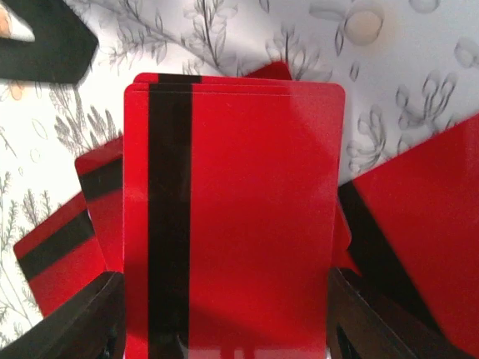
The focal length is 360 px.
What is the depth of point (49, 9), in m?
0.085
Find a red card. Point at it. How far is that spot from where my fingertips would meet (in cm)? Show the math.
Where the fingertips would meet: pixel (230, 289), depth ≈ 9.5 cm
Red card: pixel (232, 148), depth ≈ 9.0 cm
Ahead = object depth - fingertip depth = 9.0 - 9.5 = -0.5 cm
Right of the fingertips ≈ 0.0 cm
Down from the fingertips ≈ -3.7 cm
Straight-line distance = sqrt(ahead^2 + right^2 + down^2) = sqrt((-0.5)^2 + 0.0^2 + (-3.7)^2) = 3.7 cm
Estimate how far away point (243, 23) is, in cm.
10.3
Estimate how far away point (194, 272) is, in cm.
9.4
